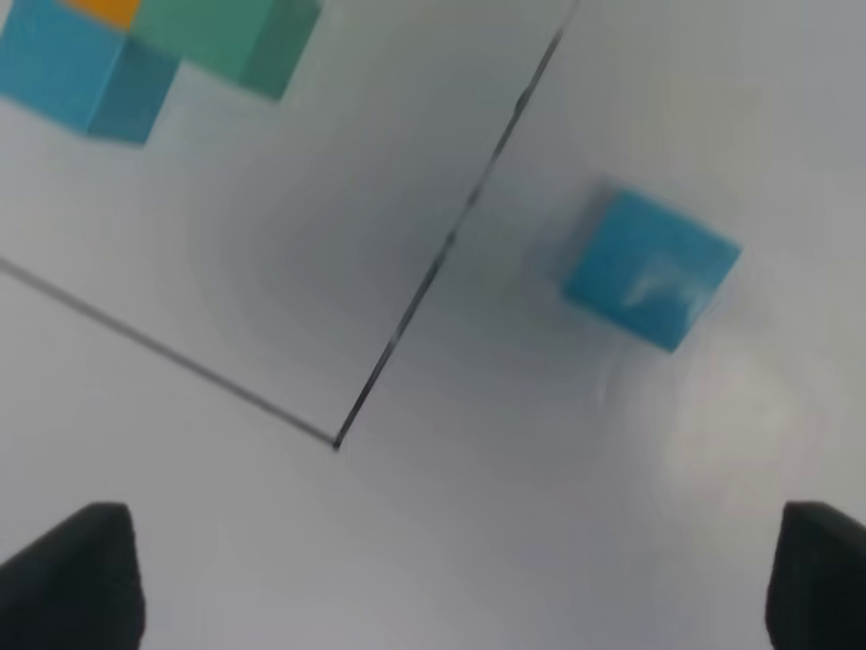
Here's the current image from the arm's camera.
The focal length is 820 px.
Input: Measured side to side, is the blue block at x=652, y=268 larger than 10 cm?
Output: No.
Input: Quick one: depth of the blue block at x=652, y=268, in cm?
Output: Roughly 25.3 cm.
